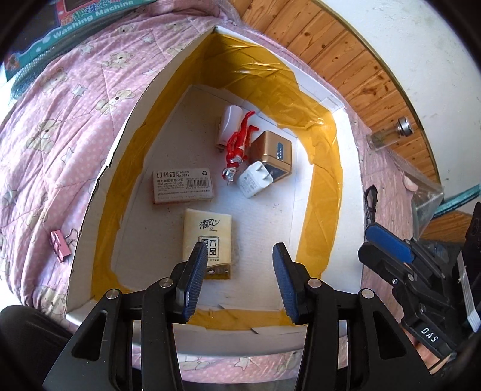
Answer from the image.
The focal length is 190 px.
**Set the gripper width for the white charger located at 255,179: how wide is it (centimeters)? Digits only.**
3.2

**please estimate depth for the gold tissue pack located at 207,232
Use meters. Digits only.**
0.191

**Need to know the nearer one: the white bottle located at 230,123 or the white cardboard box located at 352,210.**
white cardboard box

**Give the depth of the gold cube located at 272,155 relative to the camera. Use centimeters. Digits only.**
22.8

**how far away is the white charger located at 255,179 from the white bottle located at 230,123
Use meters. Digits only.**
0.080

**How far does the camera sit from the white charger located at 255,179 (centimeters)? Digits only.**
21.6

